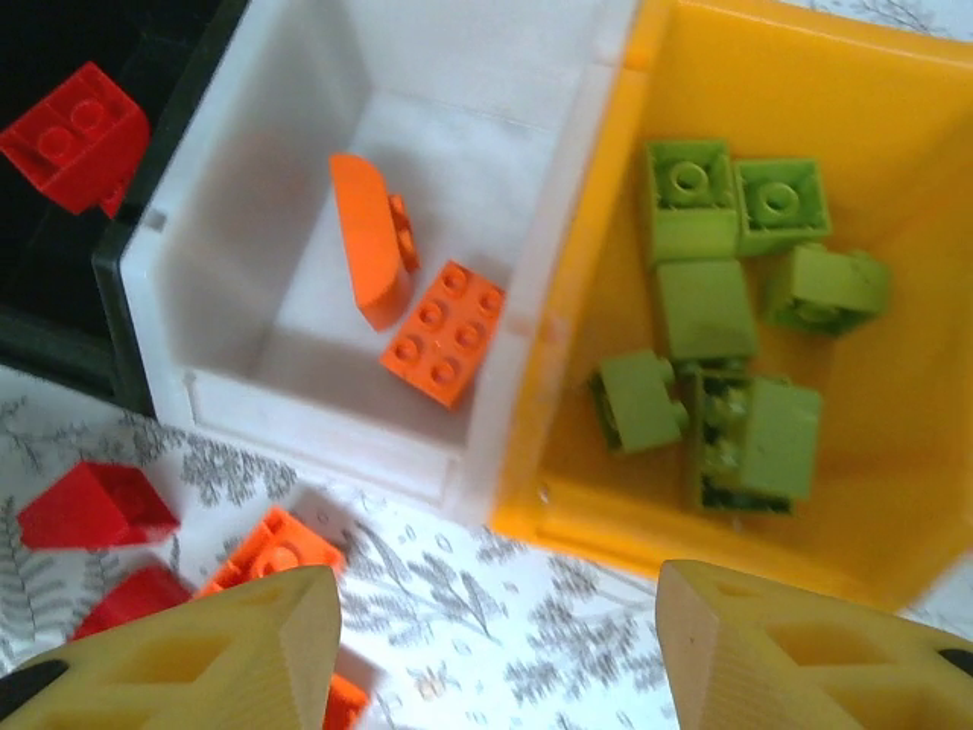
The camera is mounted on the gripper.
How about the green brick at (782,190), does it exceed 0.07 meters across? (yes/no) Answer: no
How far off is the green brick at (782,190) from whoever took this picture? Answer: 0.222 meters
Please tell me whether the white bin at (475,99) or the yellow bin at (779,79) is farther from the camera. Answer: the white bin
Find the depth of the orange lego at (437,350). Answer: 0.217 meters
